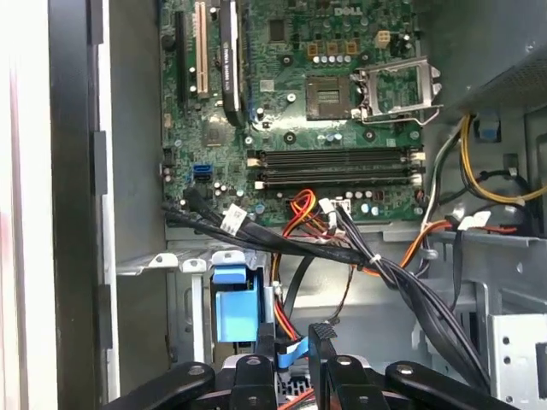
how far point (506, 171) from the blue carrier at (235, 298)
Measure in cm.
30.1 cm.
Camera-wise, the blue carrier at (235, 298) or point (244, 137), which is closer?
The blue carrier at (235, 298).
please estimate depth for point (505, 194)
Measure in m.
0.325 m.
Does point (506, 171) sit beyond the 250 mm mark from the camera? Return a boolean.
True
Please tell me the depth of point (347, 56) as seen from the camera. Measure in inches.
12.4 in.
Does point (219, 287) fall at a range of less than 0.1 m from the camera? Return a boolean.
False
